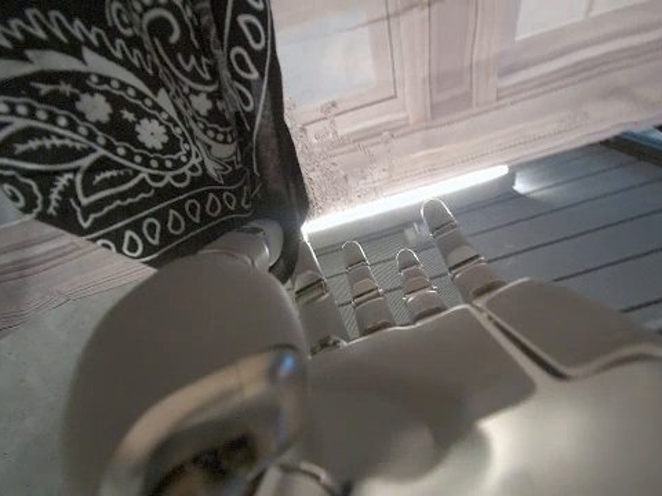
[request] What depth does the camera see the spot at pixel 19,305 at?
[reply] The z-distance from the camera to the spot at pixel 19,305 is 0.568 metres.
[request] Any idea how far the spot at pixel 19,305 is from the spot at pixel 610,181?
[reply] Straight-line distance, the spot at pixel 19,305 to the spot at pixel 610,181: 2.123 metres.
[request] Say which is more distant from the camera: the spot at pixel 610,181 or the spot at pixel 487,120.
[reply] Comparing the spot at pixel 487,120 and the spot at pixel 610,181, the more distant object is the spot at pixel 610,181.
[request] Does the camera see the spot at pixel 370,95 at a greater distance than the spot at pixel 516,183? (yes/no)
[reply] no
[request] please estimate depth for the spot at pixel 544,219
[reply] The distance from the camera to the spot at pixel 544,219 comes out to 1.353 metres.
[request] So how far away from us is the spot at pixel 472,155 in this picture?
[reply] The spot at pixel 472,155 is at a depth of 0.487 metres.
